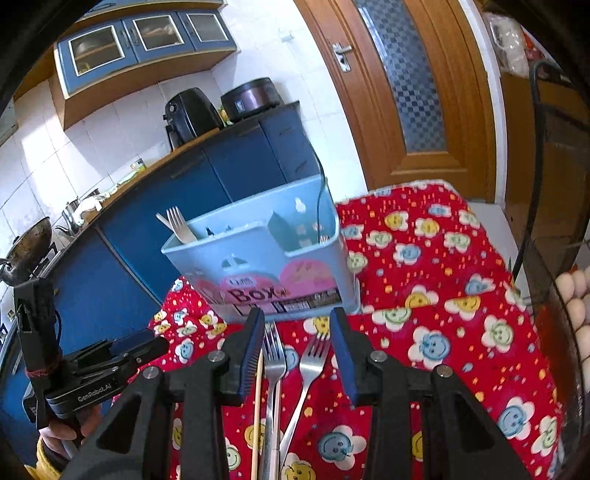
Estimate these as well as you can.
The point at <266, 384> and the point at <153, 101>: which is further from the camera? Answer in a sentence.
Seen from the camera, of the point at <266, 384> and the point at <153, 101> the further one is the point at <153, 101>.

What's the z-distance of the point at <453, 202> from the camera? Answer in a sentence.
Looking through the camera, the point at <453, 202> is about 29.4cm away.

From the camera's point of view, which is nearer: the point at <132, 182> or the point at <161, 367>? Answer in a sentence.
Of the two, the point at <132, 182> and the point at <161, 367>, the one nearest the camera is the point at <161, 367>.

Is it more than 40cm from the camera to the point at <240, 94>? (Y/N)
Y

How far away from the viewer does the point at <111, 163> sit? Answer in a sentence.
The z-distance from the camera to the point at <111, 163> is 77.7cm.

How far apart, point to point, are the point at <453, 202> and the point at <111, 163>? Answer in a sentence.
The distance separating the point at <453, 202> and the point at <111, 163> is roughly 132.6cm.

